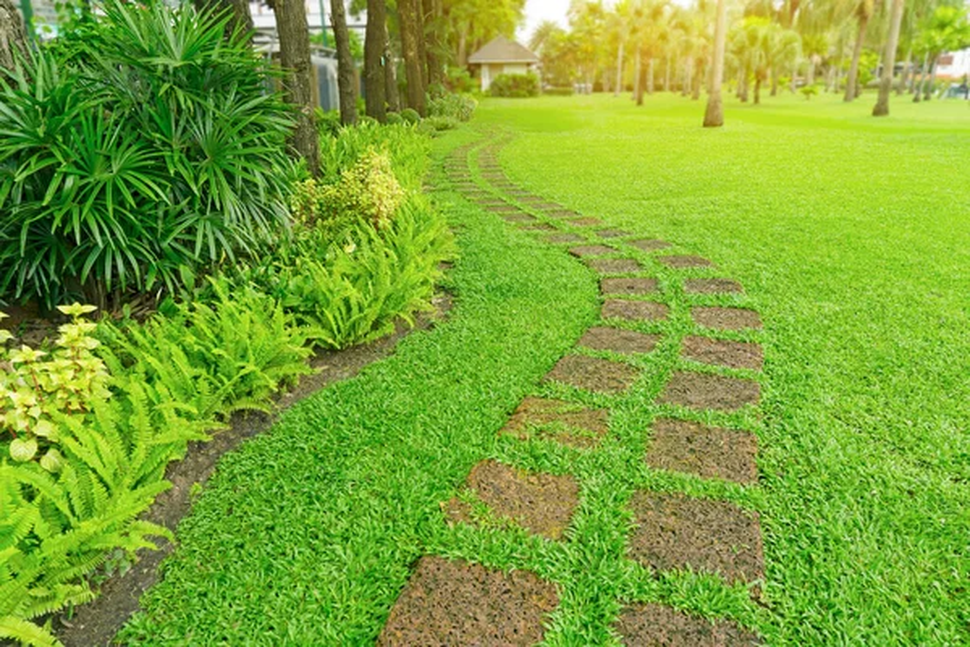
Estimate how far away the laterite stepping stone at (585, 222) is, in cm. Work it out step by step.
Endpoints: (568, 221), (602, 221)
Actual size ≈ 36.6 cm
Apparent size = 602 - 568 = 34 px
Focal length ≈ 600 px
Distance from the camera = focal length * actual size / apparent size = 600 * 36.6 / 34 = 645.9 cm
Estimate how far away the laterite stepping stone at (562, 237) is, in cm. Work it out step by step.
Endpoints: (545, 238), (583, 238)
Actual size ≈ 37.1 cm
Apparent size = 583 - 545 = 38 px
Distance from the camera = focal length * actual size / apparent size = 600 * 37.1 / 38 = 585.8 cm
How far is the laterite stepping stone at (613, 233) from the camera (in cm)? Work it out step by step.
Endpoints: (596, 234), (627, 232)
Actual size ≈ 31.0 cm
Apparent size = sqrt((627 - 596)^2 + (234 - 232)^2) = 31 px
Distance from the camera = focal length * actual size / apparent size = 600 * 31.0 / 31 = 600.0 cm
